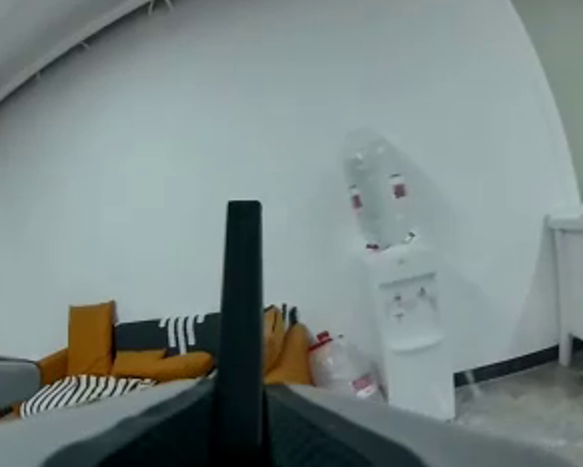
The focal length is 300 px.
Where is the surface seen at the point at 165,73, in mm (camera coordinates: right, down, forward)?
(-782, -1040, 1693)

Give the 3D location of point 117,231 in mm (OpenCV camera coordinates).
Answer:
(-1139, -10, 1784)

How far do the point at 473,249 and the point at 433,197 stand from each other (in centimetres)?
34.6

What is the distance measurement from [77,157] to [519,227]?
9.264 ft

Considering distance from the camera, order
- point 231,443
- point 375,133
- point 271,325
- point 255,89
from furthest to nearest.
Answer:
point 255,89, point 375,133, point 271,325, point 231,443

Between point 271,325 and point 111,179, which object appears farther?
point 111,179

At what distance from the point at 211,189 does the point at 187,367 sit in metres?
0.996

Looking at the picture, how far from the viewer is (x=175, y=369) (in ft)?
4.689

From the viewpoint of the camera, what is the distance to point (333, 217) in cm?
160.8

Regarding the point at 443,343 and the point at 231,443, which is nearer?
the point at 231,443

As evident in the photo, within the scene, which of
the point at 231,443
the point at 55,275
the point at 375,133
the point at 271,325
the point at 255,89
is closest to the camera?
the point at 231,443

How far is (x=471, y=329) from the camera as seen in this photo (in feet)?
5.053

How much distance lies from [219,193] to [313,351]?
992mm

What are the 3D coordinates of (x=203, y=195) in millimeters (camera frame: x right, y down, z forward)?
(-507, -223, 1695)

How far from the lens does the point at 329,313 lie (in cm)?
163.0

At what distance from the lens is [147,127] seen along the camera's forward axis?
5.650ft

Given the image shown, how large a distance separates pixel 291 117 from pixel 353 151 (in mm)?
435

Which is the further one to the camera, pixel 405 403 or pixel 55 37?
pixel 55 37

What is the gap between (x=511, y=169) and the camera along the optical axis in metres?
1.474

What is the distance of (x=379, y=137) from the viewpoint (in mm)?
1371

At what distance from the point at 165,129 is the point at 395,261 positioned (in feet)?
4.908

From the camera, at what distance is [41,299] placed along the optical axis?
75.42 inches

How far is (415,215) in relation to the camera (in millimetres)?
1403
